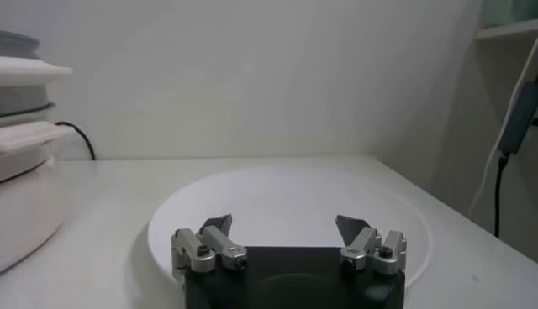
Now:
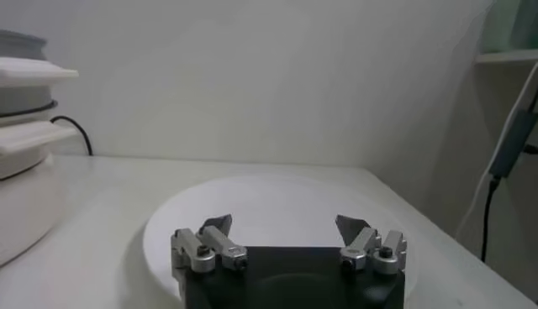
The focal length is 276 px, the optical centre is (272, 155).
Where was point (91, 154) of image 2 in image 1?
[94, 159]
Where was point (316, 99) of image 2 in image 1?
[316, 87]
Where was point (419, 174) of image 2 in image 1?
[425, 157]
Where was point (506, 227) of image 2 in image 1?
[518, 206]
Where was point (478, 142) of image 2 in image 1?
[484, 120]
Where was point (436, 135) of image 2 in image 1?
[440, 116]
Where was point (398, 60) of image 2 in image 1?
[397, 41]
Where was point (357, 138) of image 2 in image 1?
[360, 124]
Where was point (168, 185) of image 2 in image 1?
[172, 182]
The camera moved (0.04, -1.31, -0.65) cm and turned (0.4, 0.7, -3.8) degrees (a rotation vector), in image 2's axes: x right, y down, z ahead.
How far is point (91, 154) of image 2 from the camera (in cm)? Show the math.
In image 1: (94, 159)
Lens distortion: small
Without the rotation = (94, 159) rotated by (-0.4, -0.7, 3.8) degrees = (89, 149)
Shift in y = 149 - 154 = -5 px, too small to triangulate
Depth ≈ 59.8 cm
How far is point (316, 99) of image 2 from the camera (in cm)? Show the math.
In image 1: (316, 87)
Lens distortion: small
Without the rotation = (316, 87) rotated by (-0.4, -0.7, 3.8) degrees = (317, 92)
Shift in y = 92 - 99 = -7 px, too small to triangulate
Depth ≈ 61.2 cm
